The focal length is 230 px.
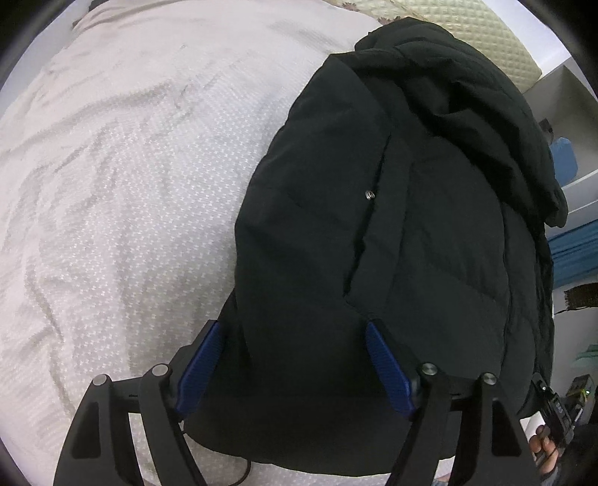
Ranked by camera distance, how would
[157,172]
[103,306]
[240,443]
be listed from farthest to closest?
1. [157,172]
2. [103,306]
3. [240,443]

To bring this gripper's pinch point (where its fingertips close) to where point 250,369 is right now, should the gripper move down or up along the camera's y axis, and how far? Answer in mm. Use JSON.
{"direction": "down", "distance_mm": 26}

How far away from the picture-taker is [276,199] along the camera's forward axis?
0.418 feet

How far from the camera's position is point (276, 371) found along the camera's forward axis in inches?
4.52

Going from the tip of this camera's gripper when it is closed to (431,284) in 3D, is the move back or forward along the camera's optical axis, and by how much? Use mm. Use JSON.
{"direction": "forward", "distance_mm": 27}

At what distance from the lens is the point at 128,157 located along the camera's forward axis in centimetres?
16.2

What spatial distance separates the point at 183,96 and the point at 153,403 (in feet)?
0.925

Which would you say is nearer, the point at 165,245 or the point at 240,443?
the point at 240,443

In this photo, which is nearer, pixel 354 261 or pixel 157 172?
pixel 354 261

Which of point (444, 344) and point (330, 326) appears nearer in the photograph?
point (330, 326)

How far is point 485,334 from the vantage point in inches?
6.27

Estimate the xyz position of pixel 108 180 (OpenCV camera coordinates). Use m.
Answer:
(-0.174, -0.075, 0.153)

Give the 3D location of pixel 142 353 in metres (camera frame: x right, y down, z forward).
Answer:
(-0.117, 0.072, 0.138)

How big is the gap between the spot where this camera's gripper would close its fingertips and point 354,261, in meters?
0.050

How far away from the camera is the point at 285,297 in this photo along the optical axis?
0.394 feet

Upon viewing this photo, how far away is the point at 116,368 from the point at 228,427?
0.105 m

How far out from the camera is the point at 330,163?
0.137 metres

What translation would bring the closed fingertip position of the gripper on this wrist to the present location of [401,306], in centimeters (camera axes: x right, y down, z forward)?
(7.4, -0.3, 1.5)

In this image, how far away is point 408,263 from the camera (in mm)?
156

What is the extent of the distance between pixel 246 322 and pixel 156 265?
9.2 cm

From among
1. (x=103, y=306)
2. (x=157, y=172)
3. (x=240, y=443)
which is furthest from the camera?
(x=157, y=172)

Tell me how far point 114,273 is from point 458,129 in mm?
343

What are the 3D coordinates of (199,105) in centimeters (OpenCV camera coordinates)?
(-10.3, -16.7, 19.1)

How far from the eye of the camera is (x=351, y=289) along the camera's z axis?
0.426 feet

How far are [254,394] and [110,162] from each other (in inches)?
9.36

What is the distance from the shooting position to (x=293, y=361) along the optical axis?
115 millimetres

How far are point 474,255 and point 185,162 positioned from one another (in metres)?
0.284
